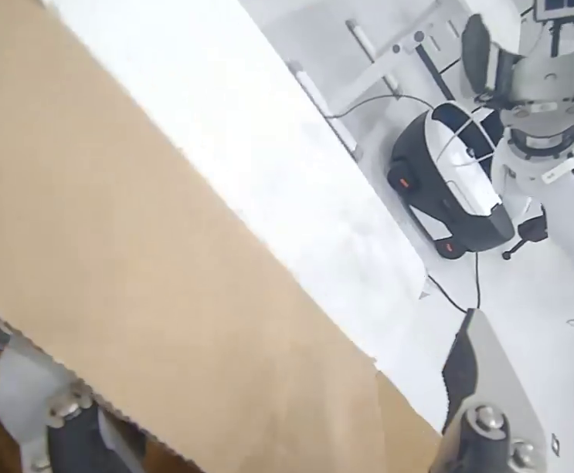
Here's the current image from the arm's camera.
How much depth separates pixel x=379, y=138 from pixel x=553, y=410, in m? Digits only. 0.29
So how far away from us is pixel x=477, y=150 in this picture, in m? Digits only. 1.72
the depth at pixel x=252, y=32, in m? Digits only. 0.51
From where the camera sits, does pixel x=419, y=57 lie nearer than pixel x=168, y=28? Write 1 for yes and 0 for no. 0
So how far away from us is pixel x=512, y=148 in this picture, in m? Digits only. 0.39
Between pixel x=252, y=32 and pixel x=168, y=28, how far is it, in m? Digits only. 0.13
